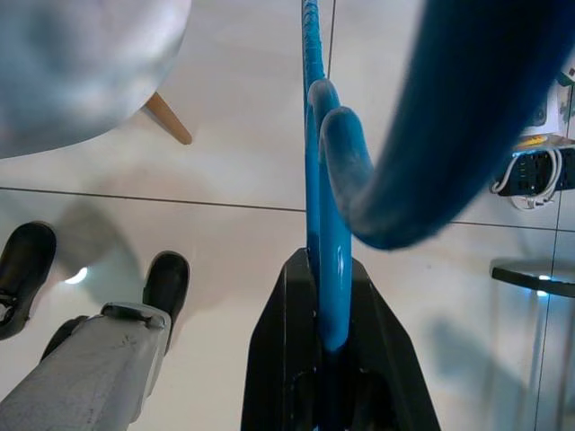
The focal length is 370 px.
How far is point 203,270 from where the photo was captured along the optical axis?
606 millimetres

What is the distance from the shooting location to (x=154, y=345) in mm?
352

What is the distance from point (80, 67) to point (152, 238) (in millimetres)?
401

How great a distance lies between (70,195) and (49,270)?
0.432ft

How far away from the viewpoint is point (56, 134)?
23.0cm

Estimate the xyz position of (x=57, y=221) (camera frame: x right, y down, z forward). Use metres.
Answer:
(-0.356, 0.016, 0.558)

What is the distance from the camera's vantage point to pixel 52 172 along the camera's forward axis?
538 millimetres

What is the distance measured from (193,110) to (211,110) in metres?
0.028

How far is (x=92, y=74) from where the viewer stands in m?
0.221

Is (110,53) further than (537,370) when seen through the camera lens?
No

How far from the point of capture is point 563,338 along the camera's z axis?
772 mm

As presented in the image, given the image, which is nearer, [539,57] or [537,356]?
[539,57]

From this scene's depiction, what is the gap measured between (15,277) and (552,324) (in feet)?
3.307

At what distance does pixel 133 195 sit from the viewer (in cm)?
57.1

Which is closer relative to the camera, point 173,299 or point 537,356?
point 173,299

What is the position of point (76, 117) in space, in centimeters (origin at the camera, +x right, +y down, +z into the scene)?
(-13.4, -6.0, 23.0)

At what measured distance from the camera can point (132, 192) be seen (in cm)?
57.0
